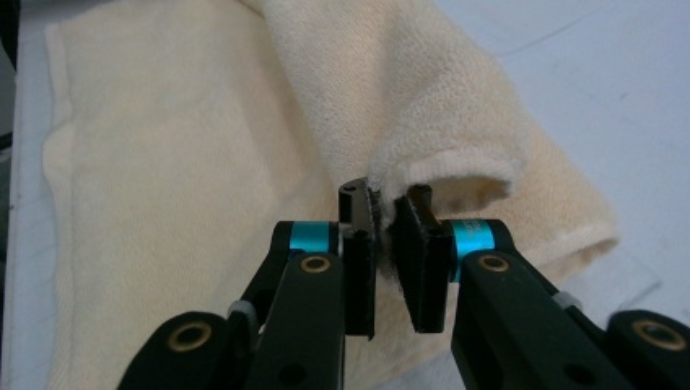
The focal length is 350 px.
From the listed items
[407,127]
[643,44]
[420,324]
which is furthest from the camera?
[643,44]

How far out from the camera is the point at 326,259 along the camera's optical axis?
0.072m

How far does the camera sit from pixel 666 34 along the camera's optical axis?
0.653ft

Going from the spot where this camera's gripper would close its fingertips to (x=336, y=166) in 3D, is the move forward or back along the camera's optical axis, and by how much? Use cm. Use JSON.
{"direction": "forward", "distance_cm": 3.3}

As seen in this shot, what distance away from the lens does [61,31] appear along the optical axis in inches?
11.46

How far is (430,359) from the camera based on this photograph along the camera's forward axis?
0.411ft

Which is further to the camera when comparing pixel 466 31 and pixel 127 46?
pixel 127 46

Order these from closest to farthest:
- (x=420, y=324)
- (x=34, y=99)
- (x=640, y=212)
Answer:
(x=420, y=324) → (x=640, y=212) → (x=34, y=99)

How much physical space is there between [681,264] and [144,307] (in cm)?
21.1

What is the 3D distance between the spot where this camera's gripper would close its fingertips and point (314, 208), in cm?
5.5

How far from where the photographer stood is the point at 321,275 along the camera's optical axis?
0.221 ft

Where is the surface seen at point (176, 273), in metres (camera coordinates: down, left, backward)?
(0.034, 0.073, -0.153)

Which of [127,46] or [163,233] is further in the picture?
[127,46]

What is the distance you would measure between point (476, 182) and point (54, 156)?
0.235m

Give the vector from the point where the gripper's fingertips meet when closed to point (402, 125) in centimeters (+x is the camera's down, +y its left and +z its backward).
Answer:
(-3.1, -1.0, -0.2)

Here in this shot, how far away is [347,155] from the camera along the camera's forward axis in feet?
0.465

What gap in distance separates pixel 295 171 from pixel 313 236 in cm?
9.5

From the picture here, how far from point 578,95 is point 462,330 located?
0.168 meters

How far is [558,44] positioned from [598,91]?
40 mm

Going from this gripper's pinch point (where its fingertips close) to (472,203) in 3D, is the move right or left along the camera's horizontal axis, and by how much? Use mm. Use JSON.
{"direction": "right", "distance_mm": 34}

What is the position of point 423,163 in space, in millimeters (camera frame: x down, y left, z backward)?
(-9, -23, -100)

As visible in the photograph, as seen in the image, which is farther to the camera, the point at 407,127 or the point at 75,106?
the point at 75,106

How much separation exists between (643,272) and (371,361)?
108mm

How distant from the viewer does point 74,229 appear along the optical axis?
0.176m

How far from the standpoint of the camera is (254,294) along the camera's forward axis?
7.1 centimetres

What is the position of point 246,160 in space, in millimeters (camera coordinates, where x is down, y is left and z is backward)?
(-19, 51, -185)

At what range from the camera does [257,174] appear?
0.178 metres
